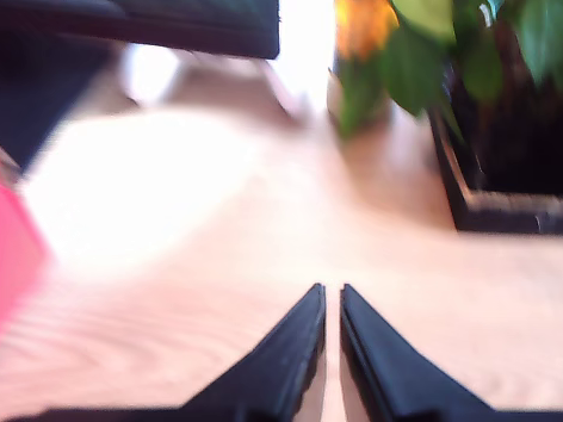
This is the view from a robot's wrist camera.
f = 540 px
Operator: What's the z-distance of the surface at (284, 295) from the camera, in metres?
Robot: 0.348 m.
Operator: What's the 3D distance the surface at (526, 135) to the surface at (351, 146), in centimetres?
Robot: 13.4 cm.
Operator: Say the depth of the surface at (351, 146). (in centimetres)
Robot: 43.9 cm.
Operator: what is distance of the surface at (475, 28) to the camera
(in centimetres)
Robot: 30.1 cm.
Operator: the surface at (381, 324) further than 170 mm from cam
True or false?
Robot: False.
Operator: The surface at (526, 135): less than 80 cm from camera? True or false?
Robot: True.
